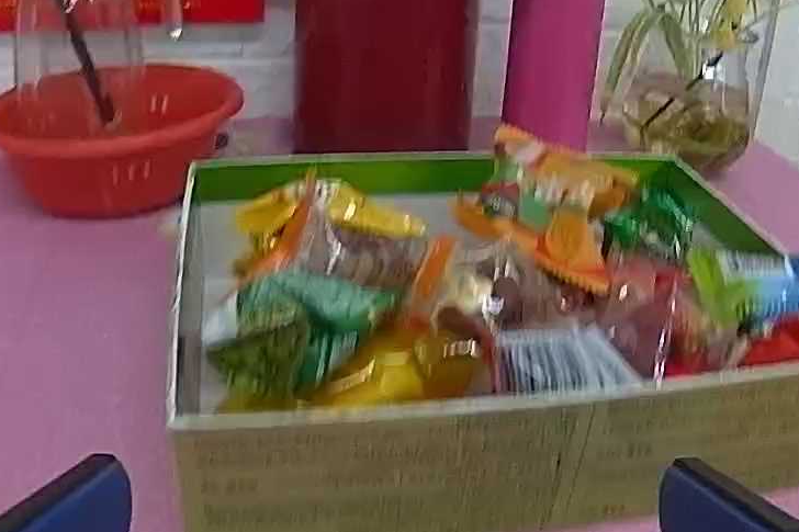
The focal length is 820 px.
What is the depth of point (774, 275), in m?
0.321
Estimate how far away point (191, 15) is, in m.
0.603
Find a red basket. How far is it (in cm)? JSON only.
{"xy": [109, 149], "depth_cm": 44.7}
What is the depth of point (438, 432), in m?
0.253
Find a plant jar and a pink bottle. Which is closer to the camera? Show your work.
Plant jar: pixel (690, 115), depth ≈ 60.3 cm
Pink bottle: pixel (555, 33), depth ≈ 51.2 cm
Comparison: 51.2 < 60.3
Closer: pink bottle
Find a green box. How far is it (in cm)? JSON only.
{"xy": [520, 466], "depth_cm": 26.8}
